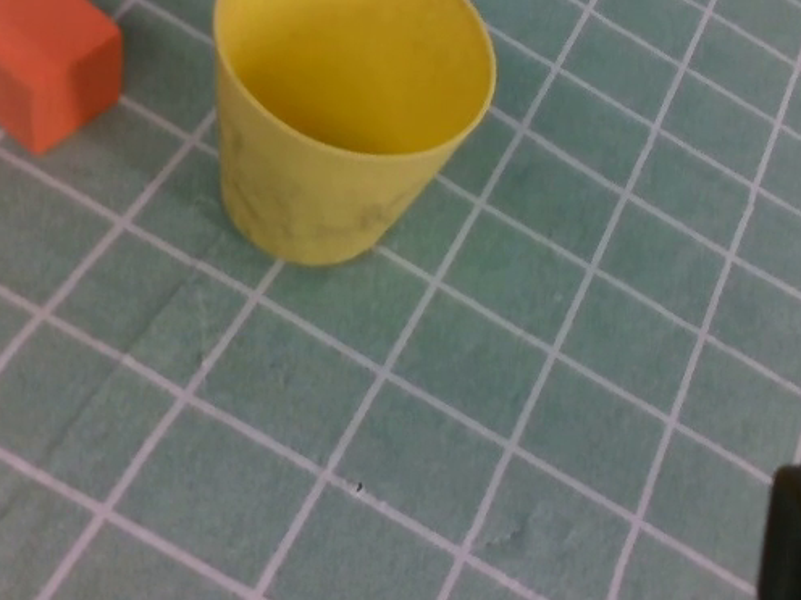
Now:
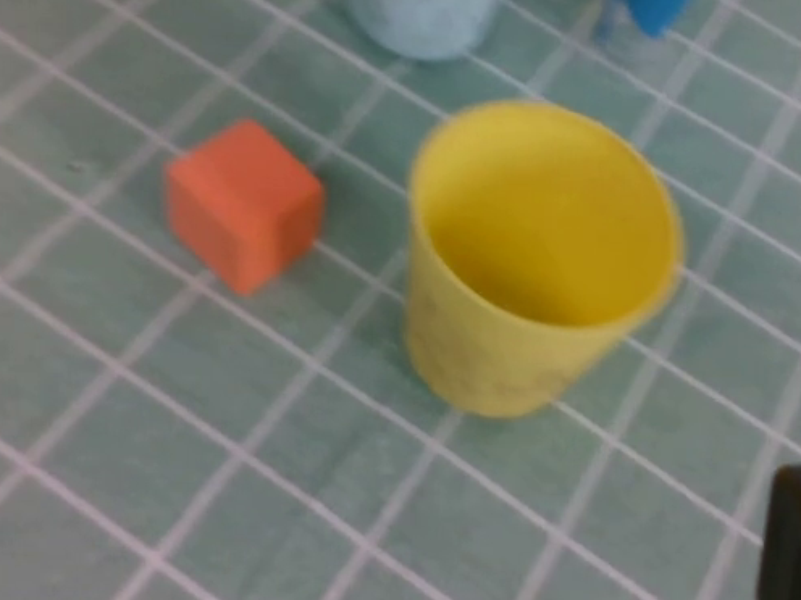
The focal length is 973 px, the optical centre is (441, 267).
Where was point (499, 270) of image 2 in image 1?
[317, 119]
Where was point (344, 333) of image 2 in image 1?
[155, 189]
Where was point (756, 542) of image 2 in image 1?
[574, 368]
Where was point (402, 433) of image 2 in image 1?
[221, 284]
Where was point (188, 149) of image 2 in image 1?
out of view
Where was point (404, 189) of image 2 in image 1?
[216, 42]
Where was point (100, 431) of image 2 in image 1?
out of view
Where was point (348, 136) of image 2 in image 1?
out of view
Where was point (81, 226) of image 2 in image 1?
out of view
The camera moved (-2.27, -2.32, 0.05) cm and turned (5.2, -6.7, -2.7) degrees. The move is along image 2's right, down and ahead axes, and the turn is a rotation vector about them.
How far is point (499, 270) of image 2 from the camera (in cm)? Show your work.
Match in image 1: (317, 119)
Lens distortion: small
With the camera's turn undone = (317, 119) rotated by (-5.2, 6.7, 2.7) degrees = (437, 206)
Shift in y = 206 - 270 = -64 px
Pixels from centre = 206 - 267 = -61 px
Depth = (focal length · move down - pixels from centre · move ahead) / shift = (973 · (-2.32) - (-61) · 0.05) / (-64) = (-2257.36 - (-3.05)) / (-64) = -2254.31 / (-64) = 35.2 cm
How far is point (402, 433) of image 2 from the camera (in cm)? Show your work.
Match in image 1: (221, 284)
Lens distortion: small
With the camera's turn undone = (221, 284) rotated by (-5.2, 6.7, 2.7) degrees = (335, 364)
Shift in y = 364 - 433 = -69 px
Pixels from centre = 364 - 267 = 97 px
Depth = (focal length · move down - pixels from centre · move ahead) / shift = (973 · (-2.32) - 97 · 0.05) / (-69) = (-2257.36 - 4.85) / (-69) = -2262.21 / (-69) = 32.8 cm
